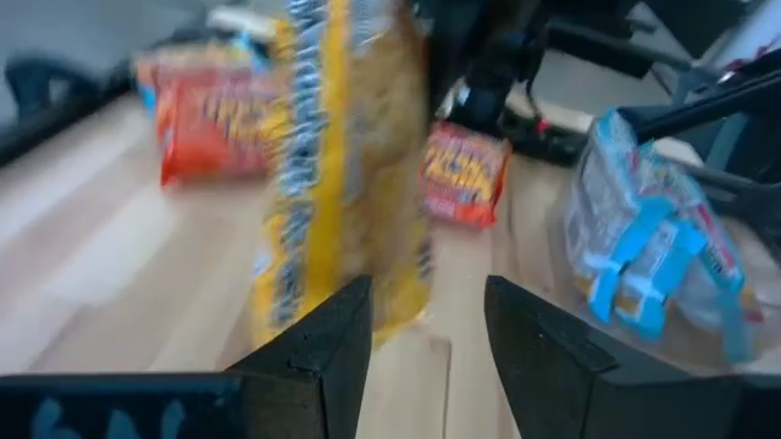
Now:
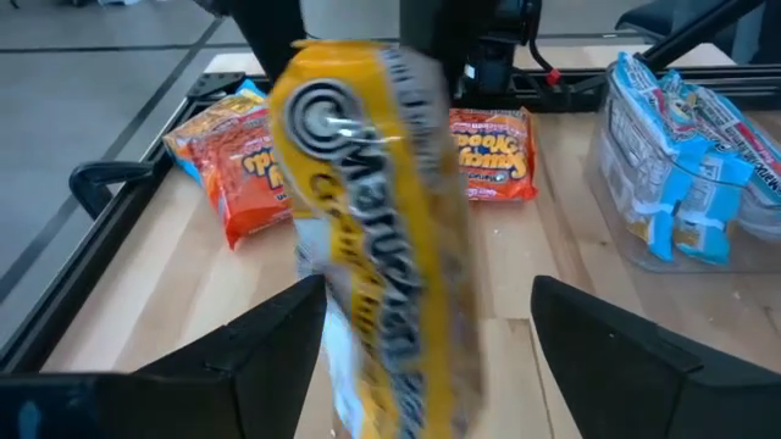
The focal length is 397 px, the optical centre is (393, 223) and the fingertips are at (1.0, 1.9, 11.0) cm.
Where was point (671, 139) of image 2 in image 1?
[636, 195]
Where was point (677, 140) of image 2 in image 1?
[641, 196]
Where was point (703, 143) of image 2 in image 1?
[665, 205]
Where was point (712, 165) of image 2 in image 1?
[667, 232]
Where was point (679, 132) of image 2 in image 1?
[644, 192]
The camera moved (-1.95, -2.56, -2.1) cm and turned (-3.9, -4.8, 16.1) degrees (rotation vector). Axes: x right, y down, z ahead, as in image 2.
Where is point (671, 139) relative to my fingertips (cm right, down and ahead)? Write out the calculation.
In image 1: (636, 195)
Lens distortion: small
With the camera's turn undone = (636, 195) rotated by (3.9, 4.8, -16.1) degrees = (665, 90)
Shift in y = 90 - 139 = -49 px
Pixels from centre = 90 - 223 = -133 px
Depth = (focal length * move down - pixels from centre * move ahead) / shift = (397 * (-2.56) - (-133) * (-2.1)) / (-49) = (-1016.32 - 279.3) / (-49) = -1295.62 / (-49) = 26.4 cm
Right of the camera ~ 18.7 cm
Down from the camera ~ -5.7 cm
Offset = (right, down, depth) - fingertips = (18.7, -5.7, 26.4) - (1.0, 1.9, 11.0) = (17.7, -7.6, 15.4) cm
Between the fingers? no
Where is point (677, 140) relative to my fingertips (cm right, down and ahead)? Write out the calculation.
In image 1: (641, 196)
Lens distortion: small
With the camera's turn undone = (641, 196) rotated by (3.9, 4.8, -16.1) degrees = (670, 89)
Shift in y = 89 - 140 = -51 px
Pixels from centre = 89 - 223 = -134 px
Depth = (focal length * move down - pixels from centre * move ahead) / shift = (397 * (-2.56) - (-134) * (-2.1)) / (-51) = (-1016.32 - 281.4) / (-51) = -1297.72 / (-51) = 25.4 cm
Right of the camera ~ 18.4 cm
Down from the camera ~ -5.4 cm
Offset = (right, down, depth) - fingertips = (18.4, -5.4, 25.4) - (1.0, 1.9, 11.0) = (17.4, -7.3, 14.4) cm
Between the fingers? no
